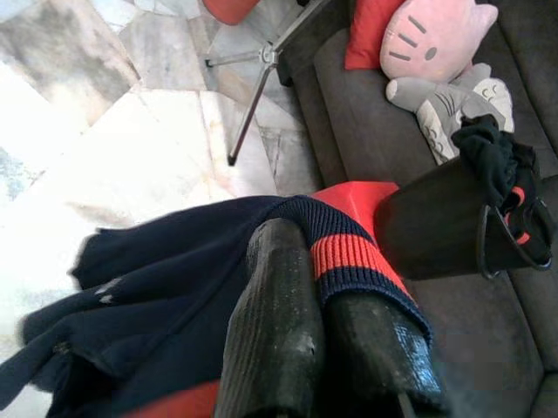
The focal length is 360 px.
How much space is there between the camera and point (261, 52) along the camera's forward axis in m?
1.066

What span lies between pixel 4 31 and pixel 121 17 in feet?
1.114

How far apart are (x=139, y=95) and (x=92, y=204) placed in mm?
381

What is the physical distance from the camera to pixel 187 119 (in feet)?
3.761

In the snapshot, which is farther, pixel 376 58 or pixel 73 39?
pixel 376 58

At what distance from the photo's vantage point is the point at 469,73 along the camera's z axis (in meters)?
1.249

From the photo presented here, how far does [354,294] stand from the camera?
62mm

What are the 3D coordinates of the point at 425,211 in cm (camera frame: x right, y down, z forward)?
(33.0, 0.7, 81.5)

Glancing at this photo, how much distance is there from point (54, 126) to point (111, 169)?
6.47 inches

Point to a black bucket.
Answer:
[437,226]

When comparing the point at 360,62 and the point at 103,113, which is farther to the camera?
the point at 360,62

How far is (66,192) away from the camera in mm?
847

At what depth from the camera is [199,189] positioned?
1.088 metres

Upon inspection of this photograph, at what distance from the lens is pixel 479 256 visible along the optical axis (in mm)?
692

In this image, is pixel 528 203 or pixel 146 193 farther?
pixel 146 193

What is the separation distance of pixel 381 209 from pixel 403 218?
7.6cm

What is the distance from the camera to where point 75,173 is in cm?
87.4

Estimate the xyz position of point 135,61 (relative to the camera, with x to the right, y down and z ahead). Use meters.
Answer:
(-0.460, -0.459, 1.094)
